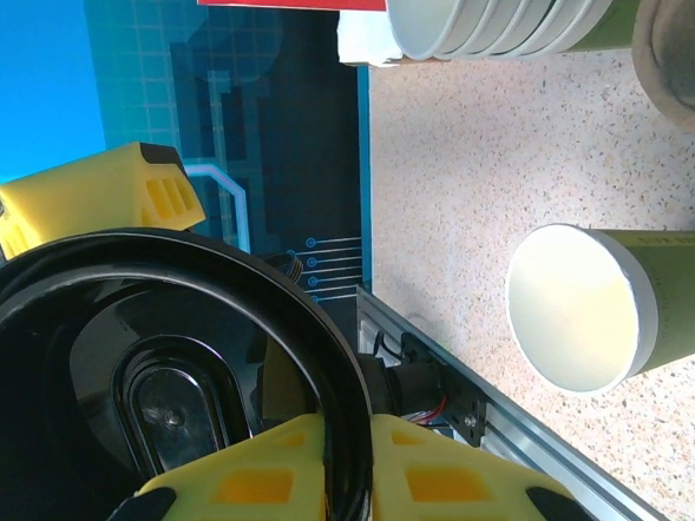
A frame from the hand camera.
From the camera, how far is the point at (x=208, y=344)? Measure in m. Digits only. Answer: 0.119
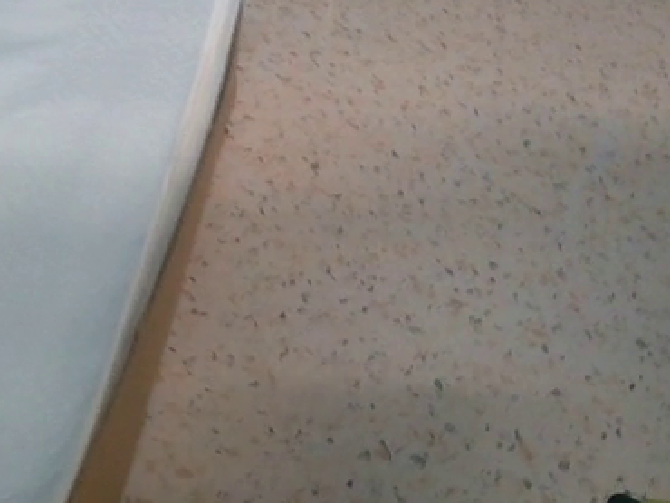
From the camera, how far is the point at (x=209, y=89)? Measure in m. Digits only. Answer: 0.189
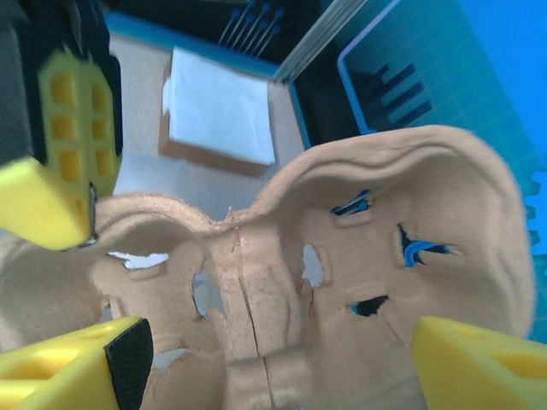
From the camera, how far is the point at (x=446, y=124)? Measure in m. Digits only. Answer: 0.589
